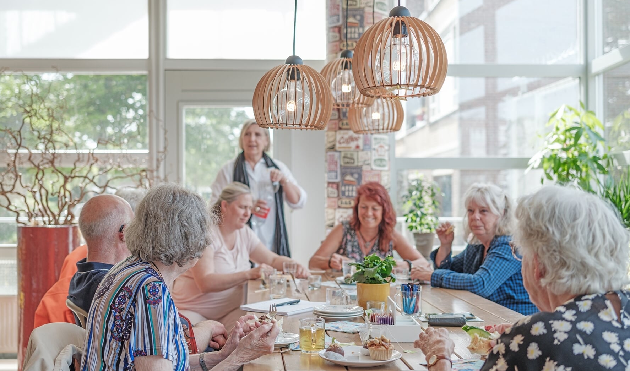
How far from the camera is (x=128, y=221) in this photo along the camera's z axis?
2.07 metres

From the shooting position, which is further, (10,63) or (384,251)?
(10,63)

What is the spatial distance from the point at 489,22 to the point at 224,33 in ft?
7.33

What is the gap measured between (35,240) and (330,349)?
8.17 feet

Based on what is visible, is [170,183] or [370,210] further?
[370,210]

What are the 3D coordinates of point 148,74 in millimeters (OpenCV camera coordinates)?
(-1372, -915, 4873)

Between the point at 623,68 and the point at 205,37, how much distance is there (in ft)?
10.9

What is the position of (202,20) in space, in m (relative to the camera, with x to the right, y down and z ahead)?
(-0.94, -1.38, 4.92)

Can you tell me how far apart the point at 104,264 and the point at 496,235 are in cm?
185

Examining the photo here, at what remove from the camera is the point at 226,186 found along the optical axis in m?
3.38

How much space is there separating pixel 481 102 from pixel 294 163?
1671 millimetres

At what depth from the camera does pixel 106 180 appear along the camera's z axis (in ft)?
16.0

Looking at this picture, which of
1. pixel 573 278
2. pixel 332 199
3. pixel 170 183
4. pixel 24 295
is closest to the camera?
pixel 573 278

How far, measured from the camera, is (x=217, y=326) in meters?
2.24

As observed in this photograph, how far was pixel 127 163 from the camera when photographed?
4.86 meters

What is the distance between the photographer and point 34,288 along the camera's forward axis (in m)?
3.45

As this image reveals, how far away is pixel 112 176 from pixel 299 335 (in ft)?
11.7

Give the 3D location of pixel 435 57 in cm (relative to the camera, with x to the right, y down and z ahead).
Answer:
(45, -47, 218)

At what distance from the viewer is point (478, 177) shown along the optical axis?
5044mm

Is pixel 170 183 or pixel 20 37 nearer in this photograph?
pixel 170 183

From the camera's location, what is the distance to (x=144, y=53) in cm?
488

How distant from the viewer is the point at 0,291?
4740 millimetres

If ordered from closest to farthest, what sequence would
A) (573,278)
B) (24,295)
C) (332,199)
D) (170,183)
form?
(573,278)
(170,183)
(24,295)
(332,199)
